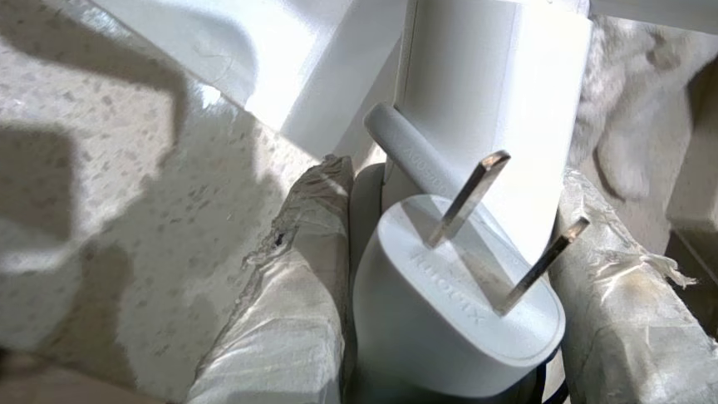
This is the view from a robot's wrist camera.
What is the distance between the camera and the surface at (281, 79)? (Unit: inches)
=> 16.1in.
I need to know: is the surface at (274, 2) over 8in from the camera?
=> Yes.
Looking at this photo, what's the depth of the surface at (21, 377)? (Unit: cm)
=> 66.9cm.
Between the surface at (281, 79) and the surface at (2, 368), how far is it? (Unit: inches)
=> 20.8in.
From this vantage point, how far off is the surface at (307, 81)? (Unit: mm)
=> 416mm.
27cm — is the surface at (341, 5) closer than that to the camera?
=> No.
